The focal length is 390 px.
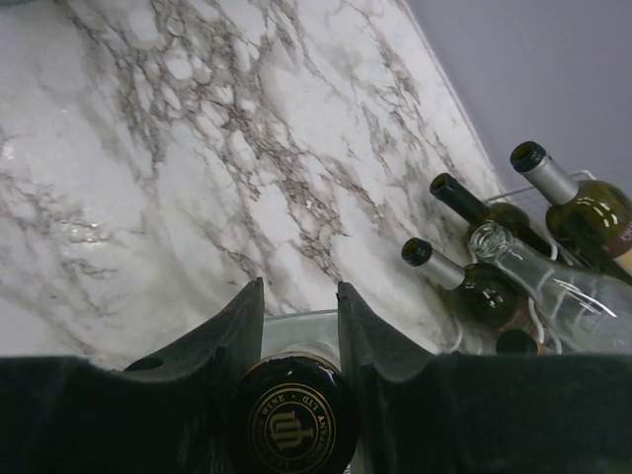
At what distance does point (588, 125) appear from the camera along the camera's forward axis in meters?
0.472

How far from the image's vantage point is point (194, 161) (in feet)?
1.110

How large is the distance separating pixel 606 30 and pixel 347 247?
36.7 centimetres

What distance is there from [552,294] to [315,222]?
0.229m

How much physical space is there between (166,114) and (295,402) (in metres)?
0.313

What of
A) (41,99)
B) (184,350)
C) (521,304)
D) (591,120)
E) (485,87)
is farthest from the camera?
(485,87)

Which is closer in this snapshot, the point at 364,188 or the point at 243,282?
the point at 243,282

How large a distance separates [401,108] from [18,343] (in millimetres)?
451

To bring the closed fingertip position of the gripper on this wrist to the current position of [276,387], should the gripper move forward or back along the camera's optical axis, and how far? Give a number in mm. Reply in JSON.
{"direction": "back", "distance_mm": 63}

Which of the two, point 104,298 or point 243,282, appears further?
point 243,282

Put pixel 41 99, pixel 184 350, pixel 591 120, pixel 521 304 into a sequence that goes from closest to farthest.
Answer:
pixel 184 350
pixel 41 99
pixel 521 304
pixel 591 120

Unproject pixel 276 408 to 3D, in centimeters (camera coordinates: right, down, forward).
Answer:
(-0.9, 3.7, 8.5)

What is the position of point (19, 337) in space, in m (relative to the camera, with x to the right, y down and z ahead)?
(-0.201, 0.065, 0.256)

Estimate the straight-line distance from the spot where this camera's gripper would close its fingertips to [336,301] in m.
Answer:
0.249

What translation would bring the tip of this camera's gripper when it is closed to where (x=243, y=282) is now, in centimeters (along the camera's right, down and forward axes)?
(-6.1, 1.9, 19.4)

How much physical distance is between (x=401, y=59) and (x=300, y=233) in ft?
0.948

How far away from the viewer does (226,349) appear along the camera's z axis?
0.084 meters

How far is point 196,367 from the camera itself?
0.233ft

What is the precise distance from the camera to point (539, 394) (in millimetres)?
32

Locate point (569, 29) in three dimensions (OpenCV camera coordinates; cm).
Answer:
(28.4, -23.9, 43.4)

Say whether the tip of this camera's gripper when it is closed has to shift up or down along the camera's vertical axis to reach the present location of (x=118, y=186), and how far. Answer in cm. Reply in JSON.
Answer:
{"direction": "up", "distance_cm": 6.2}

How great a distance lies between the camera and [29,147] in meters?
0.276

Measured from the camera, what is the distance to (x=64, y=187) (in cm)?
28.4

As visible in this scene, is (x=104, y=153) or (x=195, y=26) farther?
(x=195, y=26)

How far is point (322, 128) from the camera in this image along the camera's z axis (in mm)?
417

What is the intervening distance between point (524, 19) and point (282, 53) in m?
0.297

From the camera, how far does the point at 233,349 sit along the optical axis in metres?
0.087
